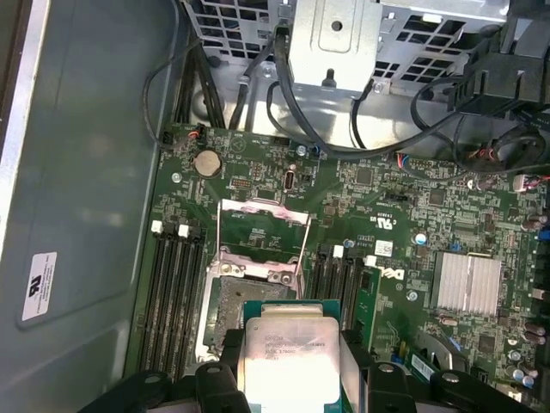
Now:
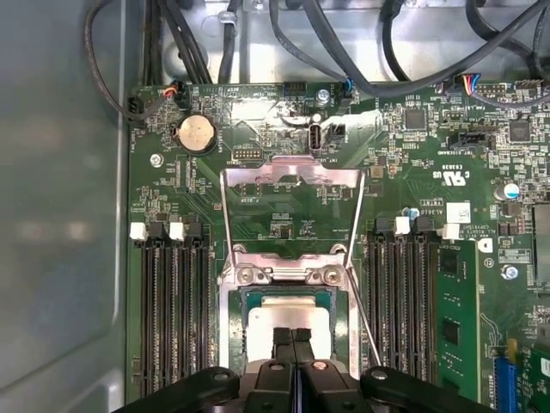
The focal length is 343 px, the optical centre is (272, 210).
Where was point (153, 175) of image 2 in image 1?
[172, 187]
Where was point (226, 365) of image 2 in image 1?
[203, 330]
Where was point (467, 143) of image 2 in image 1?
[397, 200]
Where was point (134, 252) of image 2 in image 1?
[151, 240]
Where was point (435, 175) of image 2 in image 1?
[371, 219]
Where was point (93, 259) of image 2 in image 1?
[124, 241]
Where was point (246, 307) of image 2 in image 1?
[223, 291]
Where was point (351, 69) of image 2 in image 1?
[317, 140]
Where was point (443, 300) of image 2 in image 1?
[359, 307]
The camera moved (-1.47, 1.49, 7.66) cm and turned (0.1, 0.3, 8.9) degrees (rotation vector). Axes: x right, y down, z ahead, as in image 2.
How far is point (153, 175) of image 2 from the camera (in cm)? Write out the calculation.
Match in image 1: (172, 187)
Lens distortion: small
Without the rotation = (172, 187) rotated by (-0.1, -0.3, -8.9) degrees = (168, 203)
Disparity in y = 203 - 175 = 28 px
Pixels from centre = 203 - 210 = -7 px
Depth = (focal length × move down - pixels from centre × move ahead) / disparity = (343 × 1.49 - (-7) × 7.66) / 28 = (511.07 - (-53.62)) / 28 = 564.69 / 28 = 20.2 cm
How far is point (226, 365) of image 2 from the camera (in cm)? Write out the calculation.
Match in image 1: (203, 330)
Lens distortion: small
Without the rotation = (203, 330) rotated by (-0.1, -0.3, -8.9) degrees = (221, 340)
Disparity in y = 340 - 365 = -25 px
Pixels from centre = 340 - 210 = 130 px
Depth = (focal length × move down - pixels from centre × move ahead) / disparity = (343 × 1.49 - 130 × 7.66) / (-25) = (511.07 - 995.8) / (-25) = -484.73 / (-25) = 19.4 cm
